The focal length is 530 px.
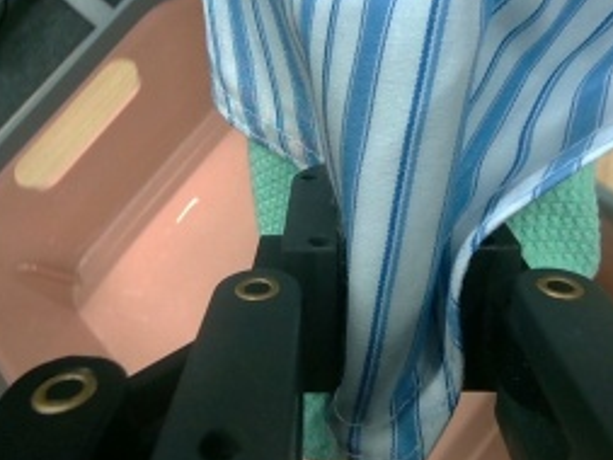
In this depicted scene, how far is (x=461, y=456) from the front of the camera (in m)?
0.22

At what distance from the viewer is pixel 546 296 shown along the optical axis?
0.07 metres

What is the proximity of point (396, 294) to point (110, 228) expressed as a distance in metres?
0.27

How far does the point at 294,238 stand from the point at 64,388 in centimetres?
3.9

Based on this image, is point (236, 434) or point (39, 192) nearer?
point (236, 434)

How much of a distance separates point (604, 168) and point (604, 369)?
21.3cm

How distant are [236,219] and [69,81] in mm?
108

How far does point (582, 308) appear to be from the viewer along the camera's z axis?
70 mm

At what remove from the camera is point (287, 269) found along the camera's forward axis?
0.276ft

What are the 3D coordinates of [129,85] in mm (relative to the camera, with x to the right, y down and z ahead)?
(-94, -77, 284)

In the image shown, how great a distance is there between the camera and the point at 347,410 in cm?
9.1

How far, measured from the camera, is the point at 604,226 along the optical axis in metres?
0.16

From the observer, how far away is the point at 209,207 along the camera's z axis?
0.31 m

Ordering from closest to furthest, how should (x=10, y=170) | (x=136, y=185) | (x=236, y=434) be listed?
(x=236, y=434) → (x=10, y=170) → (x=136, y=185)

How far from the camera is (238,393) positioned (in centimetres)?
5.9

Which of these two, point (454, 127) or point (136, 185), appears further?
point (136, 185)

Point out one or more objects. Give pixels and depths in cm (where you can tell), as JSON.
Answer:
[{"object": "green textured cloth", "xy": [558, 231]}, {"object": "striped cloth", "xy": [459, 83], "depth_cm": 6.8}, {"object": "pink bin", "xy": [73, 253], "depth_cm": 31.3}]

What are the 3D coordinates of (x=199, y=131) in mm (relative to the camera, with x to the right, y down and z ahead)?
(-64, -60, 324)
